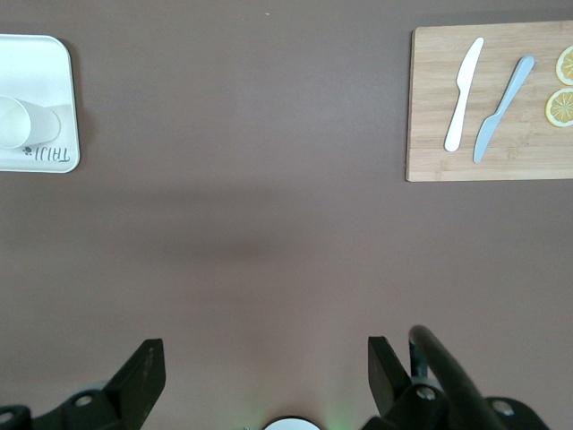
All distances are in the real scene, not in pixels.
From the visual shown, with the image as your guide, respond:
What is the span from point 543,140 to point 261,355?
62.1 centimetres

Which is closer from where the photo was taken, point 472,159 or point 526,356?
point 472,159

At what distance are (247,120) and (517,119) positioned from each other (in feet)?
1.440

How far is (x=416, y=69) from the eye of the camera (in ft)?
1.783

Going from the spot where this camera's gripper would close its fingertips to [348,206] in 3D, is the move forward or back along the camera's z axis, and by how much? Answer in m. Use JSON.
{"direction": "forward", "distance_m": 0.441}

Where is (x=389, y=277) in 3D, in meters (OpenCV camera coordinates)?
(0.185, 0.111, 0.630)

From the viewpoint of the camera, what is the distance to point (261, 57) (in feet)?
1.828

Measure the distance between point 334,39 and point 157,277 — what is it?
0.516 m

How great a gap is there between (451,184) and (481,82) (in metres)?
0.167

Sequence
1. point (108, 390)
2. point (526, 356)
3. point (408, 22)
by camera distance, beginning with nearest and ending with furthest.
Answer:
1. point (108, 390)
2. point (408, 22)
3. point (526, 356)

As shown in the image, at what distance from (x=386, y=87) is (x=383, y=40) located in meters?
0.071

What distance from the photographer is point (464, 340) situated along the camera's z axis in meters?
0.653

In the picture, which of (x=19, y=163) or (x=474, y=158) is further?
(x=19, y=163)

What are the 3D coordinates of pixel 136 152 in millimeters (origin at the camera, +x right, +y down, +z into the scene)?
(-263, -110, 597)

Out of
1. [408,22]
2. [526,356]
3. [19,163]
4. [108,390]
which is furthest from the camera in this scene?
[526,356]

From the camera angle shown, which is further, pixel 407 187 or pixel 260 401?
pixel 260 401

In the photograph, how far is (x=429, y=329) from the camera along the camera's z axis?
649 mm

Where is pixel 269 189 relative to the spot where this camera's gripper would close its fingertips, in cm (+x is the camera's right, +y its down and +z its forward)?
(-2.1, -10.7, 44.0)

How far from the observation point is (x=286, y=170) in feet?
1.954

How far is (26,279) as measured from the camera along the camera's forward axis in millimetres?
654

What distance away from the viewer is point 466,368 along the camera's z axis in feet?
2.186

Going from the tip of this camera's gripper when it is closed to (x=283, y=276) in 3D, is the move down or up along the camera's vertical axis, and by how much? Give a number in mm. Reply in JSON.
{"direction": "down", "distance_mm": 50}

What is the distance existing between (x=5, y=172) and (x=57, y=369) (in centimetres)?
39.9

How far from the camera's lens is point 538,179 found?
1.913 ft

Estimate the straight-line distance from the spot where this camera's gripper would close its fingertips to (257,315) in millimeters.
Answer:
510

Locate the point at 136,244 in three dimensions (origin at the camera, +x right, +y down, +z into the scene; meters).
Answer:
(-0.278, 0.051, 0.632)

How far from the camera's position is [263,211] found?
2.008 feet
